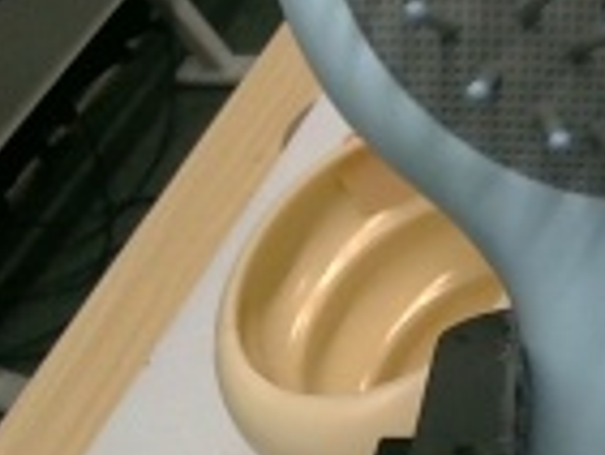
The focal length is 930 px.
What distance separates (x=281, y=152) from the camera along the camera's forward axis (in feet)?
1.611

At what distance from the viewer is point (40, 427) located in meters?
0.456

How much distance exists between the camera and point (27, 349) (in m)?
1.796

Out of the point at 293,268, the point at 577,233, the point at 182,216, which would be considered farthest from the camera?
the point at 182,216

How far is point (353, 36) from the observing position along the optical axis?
0.092 meters

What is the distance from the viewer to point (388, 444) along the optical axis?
0.092m

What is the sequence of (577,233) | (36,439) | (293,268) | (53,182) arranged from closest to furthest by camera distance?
1. (577,233)
2. (293,268)
3. (36,439)
4. (53,182)

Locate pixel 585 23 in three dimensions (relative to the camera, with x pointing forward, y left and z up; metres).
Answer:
(0.086, -0.026, 0.019)

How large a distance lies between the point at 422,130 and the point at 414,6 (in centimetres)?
1.2

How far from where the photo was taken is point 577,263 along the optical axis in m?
0.089

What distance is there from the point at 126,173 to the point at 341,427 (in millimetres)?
1850

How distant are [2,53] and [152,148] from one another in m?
0.335

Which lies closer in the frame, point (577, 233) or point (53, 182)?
point (577, 233)

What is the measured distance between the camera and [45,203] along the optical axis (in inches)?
82.68

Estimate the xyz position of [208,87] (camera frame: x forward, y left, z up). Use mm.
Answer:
(2050, 175, 279)

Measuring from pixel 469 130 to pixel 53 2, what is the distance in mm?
1855

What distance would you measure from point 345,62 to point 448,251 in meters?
0.172

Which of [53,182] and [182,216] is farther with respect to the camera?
[53,182]

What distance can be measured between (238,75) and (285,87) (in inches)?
58.82

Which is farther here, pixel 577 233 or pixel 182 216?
pixel 182 216

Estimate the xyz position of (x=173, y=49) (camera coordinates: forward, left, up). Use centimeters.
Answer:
(222.0, 26.0, 38.2)

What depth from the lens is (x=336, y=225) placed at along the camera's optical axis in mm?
259

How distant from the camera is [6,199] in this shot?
2.153m
